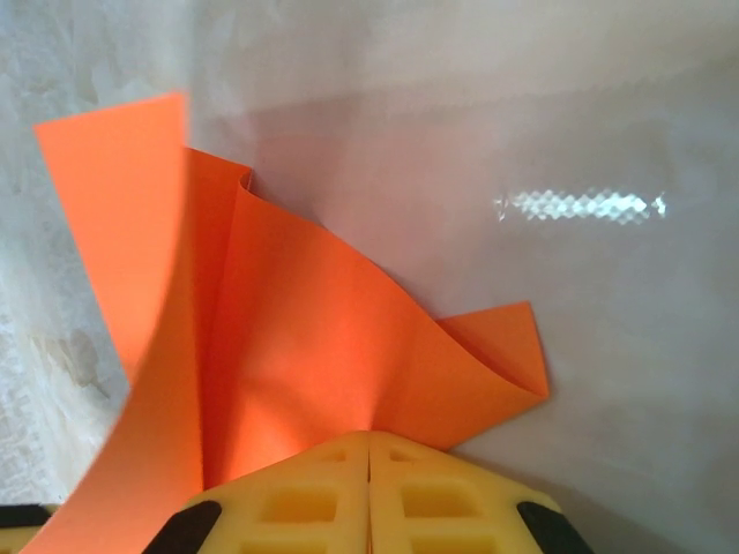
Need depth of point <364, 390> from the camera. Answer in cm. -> 8.6 centimetres.
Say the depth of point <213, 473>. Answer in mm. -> 125 millimetres.
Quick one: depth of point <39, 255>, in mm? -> 186 millimetres.
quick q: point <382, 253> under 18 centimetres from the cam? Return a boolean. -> True
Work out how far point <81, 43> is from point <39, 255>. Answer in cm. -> 9.8 centimetres.
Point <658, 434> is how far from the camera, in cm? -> 6.0 centimetres.
